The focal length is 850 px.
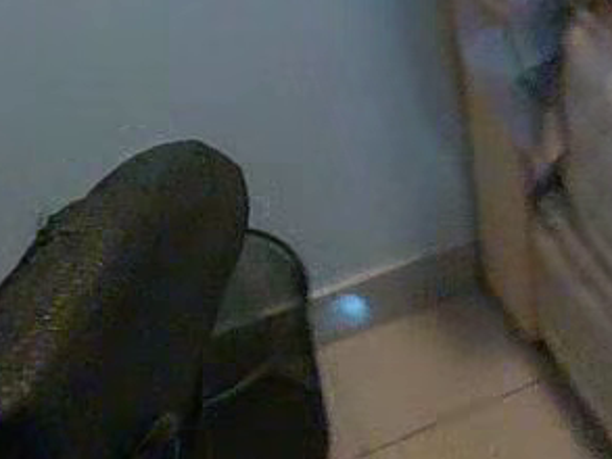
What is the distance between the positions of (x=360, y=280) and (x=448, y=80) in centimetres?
27.6

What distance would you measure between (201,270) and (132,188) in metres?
0.011

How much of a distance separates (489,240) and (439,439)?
0.238 metres

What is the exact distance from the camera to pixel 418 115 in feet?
3.143

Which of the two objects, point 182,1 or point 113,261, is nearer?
point 113,261

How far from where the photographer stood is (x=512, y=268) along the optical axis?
998 millimetres

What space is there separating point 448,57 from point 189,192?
2.872 ft

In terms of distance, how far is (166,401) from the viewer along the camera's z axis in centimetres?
8.4

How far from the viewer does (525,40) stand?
0.730 m

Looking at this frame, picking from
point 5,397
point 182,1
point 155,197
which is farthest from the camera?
point 182,1

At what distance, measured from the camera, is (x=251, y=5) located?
0.869 meters

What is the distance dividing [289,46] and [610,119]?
0.366m

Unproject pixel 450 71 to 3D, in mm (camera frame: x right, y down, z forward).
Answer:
(160, -174, 937)

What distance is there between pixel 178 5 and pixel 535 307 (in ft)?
1.699

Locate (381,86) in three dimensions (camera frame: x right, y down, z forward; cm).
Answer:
(8.2, -15.5, 93.1)

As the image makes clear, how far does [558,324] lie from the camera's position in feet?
3.054

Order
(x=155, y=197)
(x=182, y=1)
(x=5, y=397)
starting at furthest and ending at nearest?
(x=182, y=1) → (x=155, y=197) → (x=5, y=397)

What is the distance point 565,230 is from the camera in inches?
32.71

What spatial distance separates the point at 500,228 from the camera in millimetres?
989

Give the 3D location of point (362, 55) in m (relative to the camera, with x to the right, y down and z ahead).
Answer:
(0.060, -0.185, 0.910)

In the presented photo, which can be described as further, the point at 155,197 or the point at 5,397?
the point at 155,197

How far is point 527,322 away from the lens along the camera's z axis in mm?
1027
